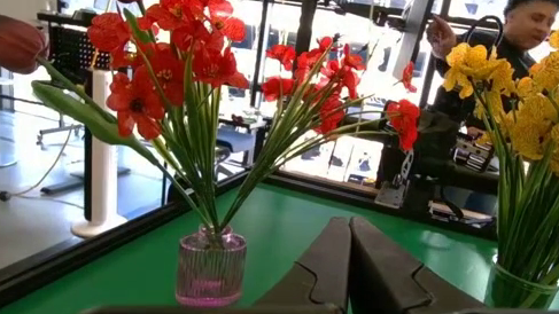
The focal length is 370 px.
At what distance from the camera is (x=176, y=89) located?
27.5cm

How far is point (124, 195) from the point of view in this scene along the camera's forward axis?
2.78 metres

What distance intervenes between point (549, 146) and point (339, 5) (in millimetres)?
1095

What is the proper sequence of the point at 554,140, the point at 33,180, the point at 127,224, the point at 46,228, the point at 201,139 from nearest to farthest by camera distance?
the point at 554,140 → the point at 201,139 → the point at 127,224 → the point at 46,228 → the point at 33,180

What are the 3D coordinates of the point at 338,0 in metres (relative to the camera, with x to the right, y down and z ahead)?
(0.185, -0.490, 1.165)

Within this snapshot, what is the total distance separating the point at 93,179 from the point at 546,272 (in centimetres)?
225.6

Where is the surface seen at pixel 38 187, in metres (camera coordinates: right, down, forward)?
(-1.668, 0.215, 2.729)

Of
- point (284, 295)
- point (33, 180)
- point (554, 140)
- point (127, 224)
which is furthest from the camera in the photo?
point (33, 180)

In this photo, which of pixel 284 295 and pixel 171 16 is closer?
pixel 284 295

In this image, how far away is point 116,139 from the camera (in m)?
0.27

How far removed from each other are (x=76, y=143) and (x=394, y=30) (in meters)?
3.32

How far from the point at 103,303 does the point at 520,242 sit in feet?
1.27

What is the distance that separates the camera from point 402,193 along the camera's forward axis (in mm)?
789

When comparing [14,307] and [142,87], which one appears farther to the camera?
[14,307]

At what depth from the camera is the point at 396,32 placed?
1268mm

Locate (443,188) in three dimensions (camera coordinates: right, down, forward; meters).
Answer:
(0.327, 0.063, 0.710)

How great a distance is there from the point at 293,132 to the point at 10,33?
230mm

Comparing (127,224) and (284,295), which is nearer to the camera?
(284,295)

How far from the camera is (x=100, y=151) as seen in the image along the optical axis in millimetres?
2115

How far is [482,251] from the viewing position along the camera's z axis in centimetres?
60.9

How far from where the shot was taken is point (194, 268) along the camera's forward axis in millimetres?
373

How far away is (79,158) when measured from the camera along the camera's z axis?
3.37 metres

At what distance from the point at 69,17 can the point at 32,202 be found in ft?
3.89
